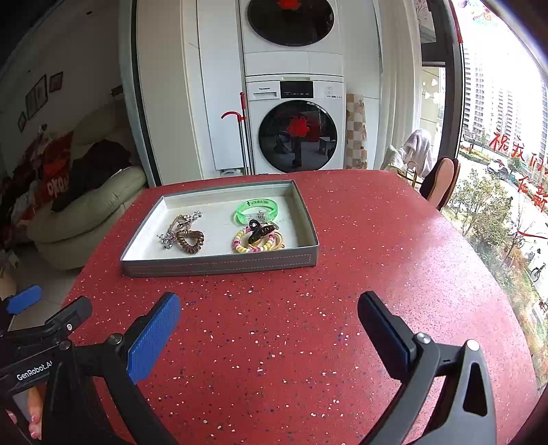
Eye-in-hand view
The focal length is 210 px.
Measure how far the grey tray located at (219, 265) and the point at (117, 383) are from each other. (in inches) 8.9
Okay, the grey tray located at (219, 265) versus the point at (219, 392): which one's closer to the camera? point at (219, 392)
camera to the point at (231, 196) distance pls
(in inches) 17.1
